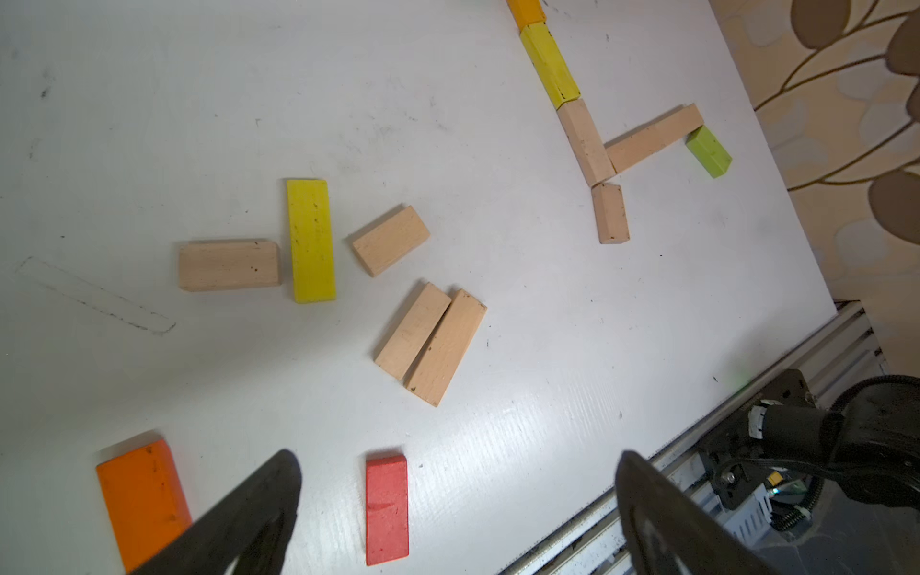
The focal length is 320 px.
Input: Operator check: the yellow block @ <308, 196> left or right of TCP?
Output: left
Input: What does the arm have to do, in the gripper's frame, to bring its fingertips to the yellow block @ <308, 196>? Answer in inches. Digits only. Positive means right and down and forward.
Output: -4.5, -1.4, 7.3
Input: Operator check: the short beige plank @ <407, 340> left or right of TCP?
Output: left
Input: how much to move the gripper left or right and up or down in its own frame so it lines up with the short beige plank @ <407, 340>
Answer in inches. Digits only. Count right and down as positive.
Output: -1.5, 2.4
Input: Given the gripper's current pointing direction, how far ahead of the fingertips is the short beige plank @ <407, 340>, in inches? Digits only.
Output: 5.6
